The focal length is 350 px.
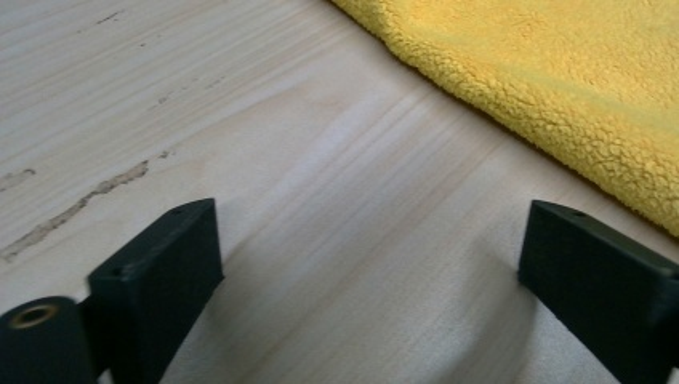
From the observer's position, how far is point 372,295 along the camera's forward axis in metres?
0.10

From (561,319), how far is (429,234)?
0.04m

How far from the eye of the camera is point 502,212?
4.27 inches

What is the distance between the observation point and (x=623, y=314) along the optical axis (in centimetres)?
6.0

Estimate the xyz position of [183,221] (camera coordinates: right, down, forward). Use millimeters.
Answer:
(-34, 6, 75)

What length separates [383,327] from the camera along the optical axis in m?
0.09

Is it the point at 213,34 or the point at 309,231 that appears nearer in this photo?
the point at 309,231

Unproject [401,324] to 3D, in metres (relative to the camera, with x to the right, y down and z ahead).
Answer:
(0.017, 0.035, 0.093)

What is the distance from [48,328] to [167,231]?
0.03 meters

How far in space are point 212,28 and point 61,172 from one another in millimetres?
82

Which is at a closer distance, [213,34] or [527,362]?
[527,362]

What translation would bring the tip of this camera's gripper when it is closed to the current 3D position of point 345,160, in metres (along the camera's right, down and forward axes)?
(-0.008, -0.018, 0.004)

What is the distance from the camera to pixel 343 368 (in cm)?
8.8

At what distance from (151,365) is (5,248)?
8.0 centimetres

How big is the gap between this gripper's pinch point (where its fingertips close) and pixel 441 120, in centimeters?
4.4

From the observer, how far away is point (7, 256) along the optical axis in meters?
0.10

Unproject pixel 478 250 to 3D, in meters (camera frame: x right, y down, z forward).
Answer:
(0.041, 0.017, 0.103)

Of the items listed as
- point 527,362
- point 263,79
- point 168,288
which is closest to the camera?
point 168,288

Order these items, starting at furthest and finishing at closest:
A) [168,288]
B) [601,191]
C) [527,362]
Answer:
1. [601,191]
2. [527,362]
3. [168,288]

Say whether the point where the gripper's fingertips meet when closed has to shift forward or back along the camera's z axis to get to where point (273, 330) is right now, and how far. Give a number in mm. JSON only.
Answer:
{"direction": "back", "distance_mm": 21}

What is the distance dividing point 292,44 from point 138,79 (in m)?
0.06

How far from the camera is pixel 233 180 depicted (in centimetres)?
11.4

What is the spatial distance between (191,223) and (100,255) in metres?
0.05

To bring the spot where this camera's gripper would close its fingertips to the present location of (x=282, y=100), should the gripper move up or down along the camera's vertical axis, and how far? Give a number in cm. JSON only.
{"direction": "up", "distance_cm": 4.2}

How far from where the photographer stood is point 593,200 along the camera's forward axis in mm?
110

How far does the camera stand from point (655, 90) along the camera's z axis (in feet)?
0.41
